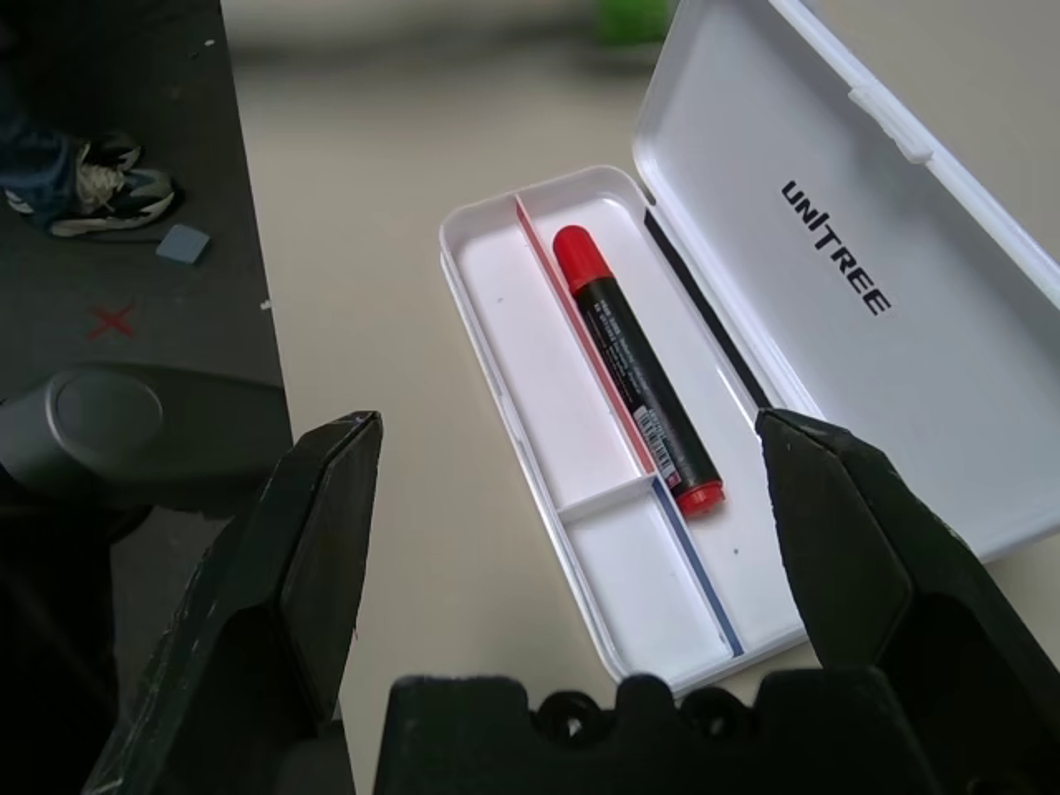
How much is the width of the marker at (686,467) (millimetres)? 17
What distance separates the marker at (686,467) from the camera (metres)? 0.208
